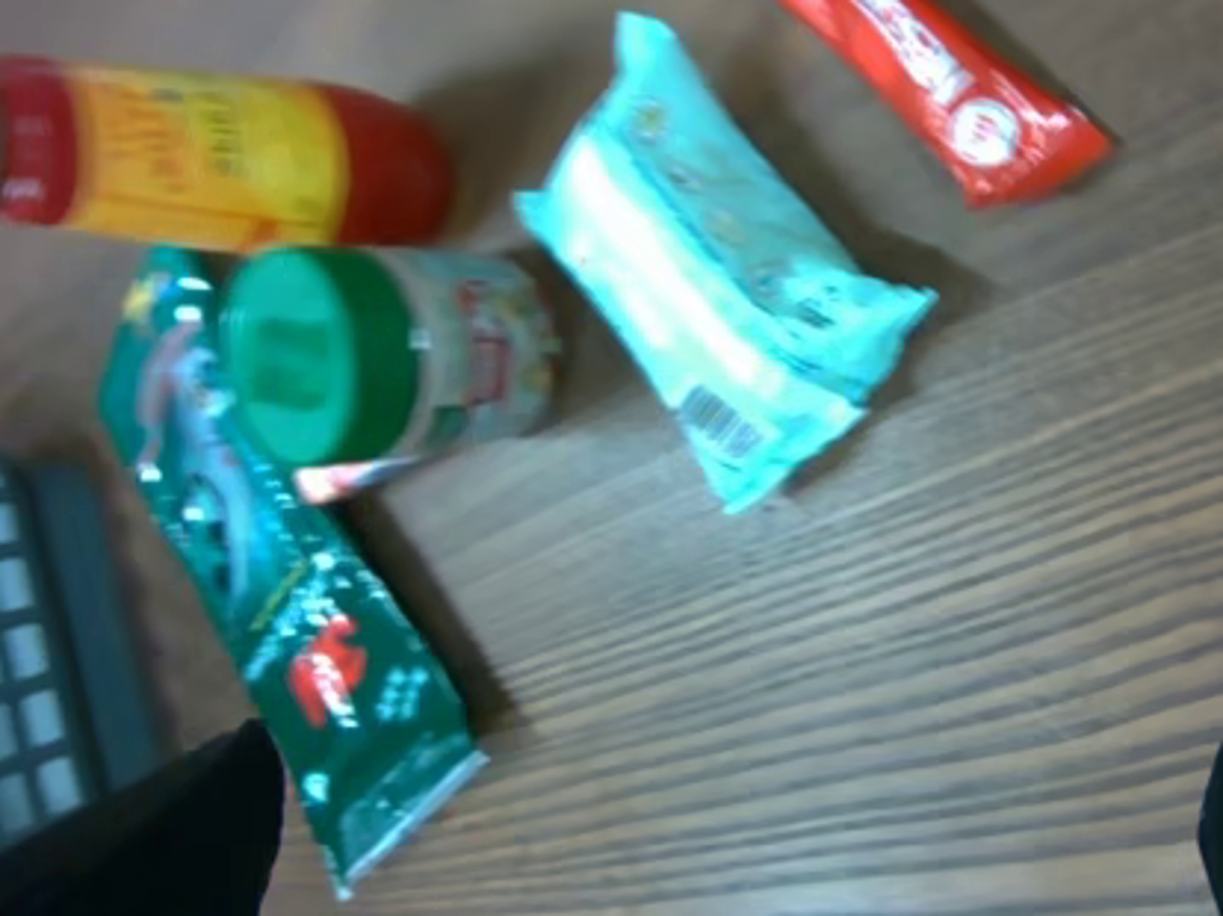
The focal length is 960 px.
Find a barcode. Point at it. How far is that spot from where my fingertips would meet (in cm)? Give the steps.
Where the fingertips would meet: pixel (738, 781), depth ≈ 9.5 cm
Barcode: pixel (707, 415), depth ≈ 25.8 cm
Forward = object depth - fingertip depth = 25.8 - 9.5 = 16.3 cm
Right of the fingertips ≈ -0.9 cm
Down from the fingertips ≈ -3.9 cm
Distance = √(forward² + right² + down²) = √(16.3² + (-0.9)² + (-3.9)²) = 16.8 cm
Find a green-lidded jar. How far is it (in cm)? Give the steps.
Location: (391, 347)
Edges: (223, 357), (556, 357)
Span in pixels = 556 - 223 = 333 px
Real span ≈ 10.0 cm
Distance = focal length × real span / span in pixels = 960 × 10.0 / 333 = 28.8 cm
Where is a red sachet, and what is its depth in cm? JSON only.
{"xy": [1017, 140], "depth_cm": 22.5}
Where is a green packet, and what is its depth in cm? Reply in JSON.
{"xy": [347, 681], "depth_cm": 39.6}
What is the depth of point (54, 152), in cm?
24.9
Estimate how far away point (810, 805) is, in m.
0.29
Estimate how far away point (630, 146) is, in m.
0.25
